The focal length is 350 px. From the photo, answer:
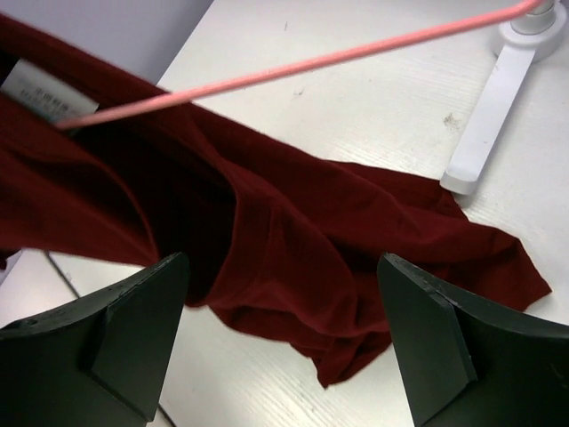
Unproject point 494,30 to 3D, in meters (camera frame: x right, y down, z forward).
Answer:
(0.222, -0.189, 0.360)

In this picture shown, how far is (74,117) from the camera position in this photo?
14.4cm

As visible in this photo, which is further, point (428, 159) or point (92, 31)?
point (92, 31)

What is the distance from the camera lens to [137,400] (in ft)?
0.332

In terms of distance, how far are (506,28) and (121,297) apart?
0.418m

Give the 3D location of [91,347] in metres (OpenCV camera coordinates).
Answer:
(-0.043, 0.030, 0.078)

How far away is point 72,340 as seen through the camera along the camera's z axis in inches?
2.81

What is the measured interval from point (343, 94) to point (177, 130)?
0.327 meters

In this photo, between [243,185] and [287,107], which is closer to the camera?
[243,185]

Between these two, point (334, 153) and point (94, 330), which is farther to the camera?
point (334, 153)

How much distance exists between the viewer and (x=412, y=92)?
39.8 centimetres

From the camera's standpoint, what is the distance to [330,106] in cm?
43.9

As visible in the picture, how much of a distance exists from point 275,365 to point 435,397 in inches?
11.52

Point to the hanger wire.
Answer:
[312,64]

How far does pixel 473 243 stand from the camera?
0.286 meters

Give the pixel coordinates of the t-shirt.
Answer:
(294, 232)

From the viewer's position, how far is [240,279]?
0.175 metres

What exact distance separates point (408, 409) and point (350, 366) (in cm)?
5.8

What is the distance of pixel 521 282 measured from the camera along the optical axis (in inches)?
10.96
